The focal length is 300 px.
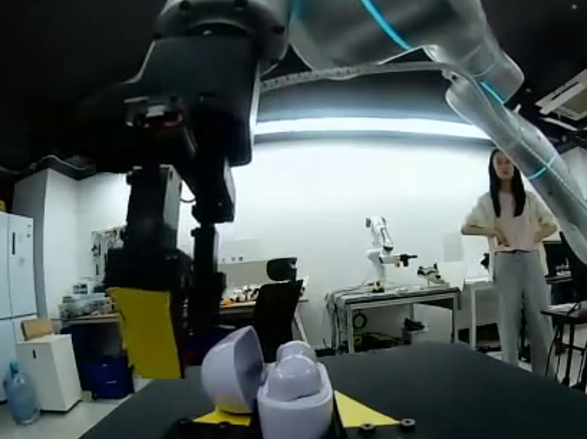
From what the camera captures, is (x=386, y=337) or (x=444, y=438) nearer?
(x=444, y=438)

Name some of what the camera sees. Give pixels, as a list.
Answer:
- case (277, 400)

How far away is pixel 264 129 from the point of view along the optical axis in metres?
2.937

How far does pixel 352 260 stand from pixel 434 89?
88.84 inches

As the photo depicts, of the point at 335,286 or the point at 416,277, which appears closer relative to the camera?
the point at 416,277

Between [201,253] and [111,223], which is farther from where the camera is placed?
[111,223]

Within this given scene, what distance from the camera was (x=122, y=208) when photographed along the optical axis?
3.285 m

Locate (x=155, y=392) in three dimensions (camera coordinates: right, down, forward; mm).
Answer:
(-264, 308, 454)

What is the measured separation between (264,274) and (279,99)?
6.252 feet

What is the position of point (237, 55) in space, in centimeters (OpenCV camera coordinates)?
(-3.1, -9.5, 15.2)

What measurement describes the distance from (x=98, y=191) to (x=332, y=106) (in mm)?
3016

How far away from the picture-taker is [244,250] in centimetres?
314.3

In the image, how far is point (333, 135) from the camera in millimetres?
3477

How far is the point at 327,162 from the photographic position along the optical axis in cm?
337.9

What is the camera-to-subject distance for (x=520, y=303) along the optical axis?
53.42 inches

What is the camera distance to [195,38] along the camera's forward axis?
0.149 m

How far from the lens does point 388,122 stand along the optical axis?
3.003m

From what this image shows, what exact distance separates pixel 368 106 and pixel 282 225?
63.35 inches
